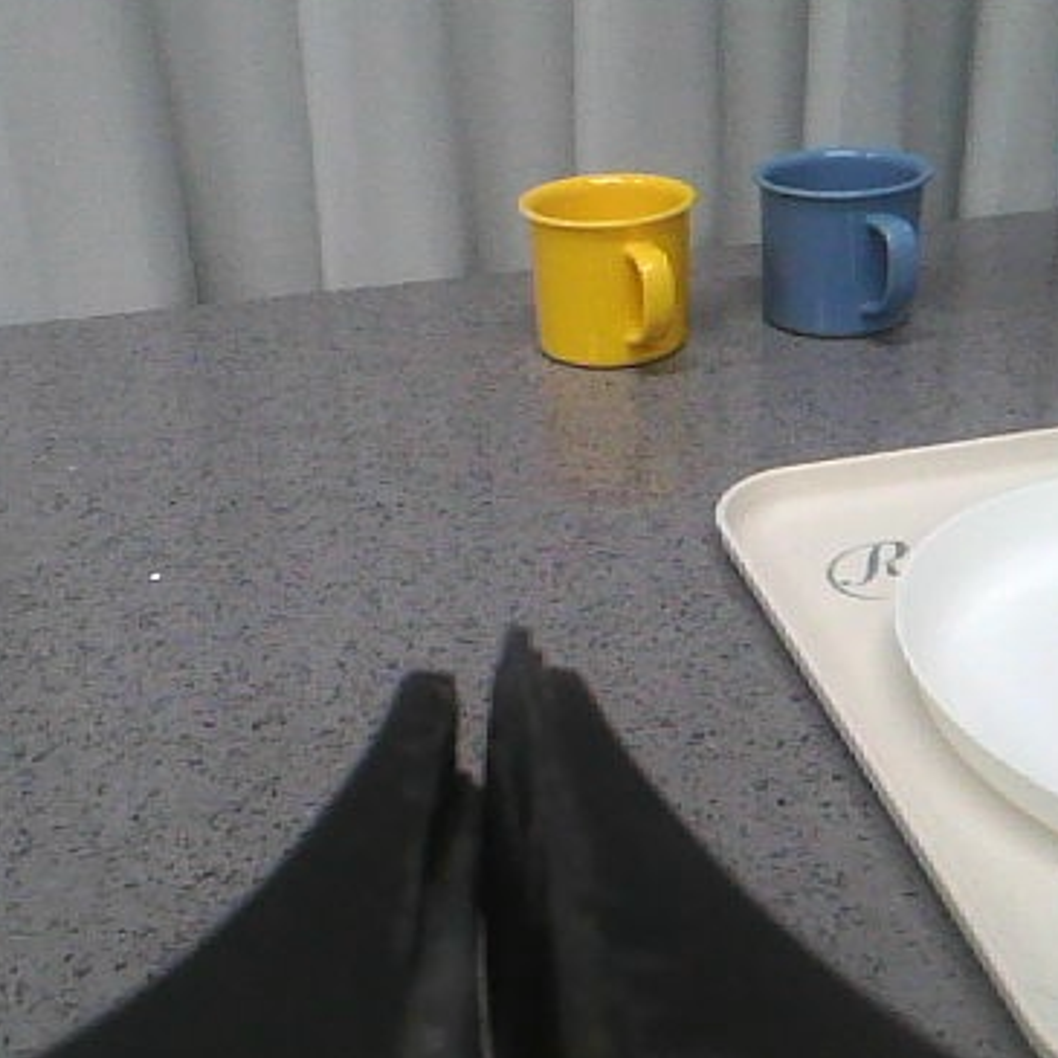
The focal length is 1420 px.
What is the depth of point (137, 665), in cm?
43.4
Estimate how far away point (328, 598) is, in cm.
46.2
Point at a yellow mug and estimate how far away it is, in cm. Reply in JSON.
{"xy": [607, 230], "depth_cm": 59.2}
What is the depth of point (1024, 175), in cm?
77.4
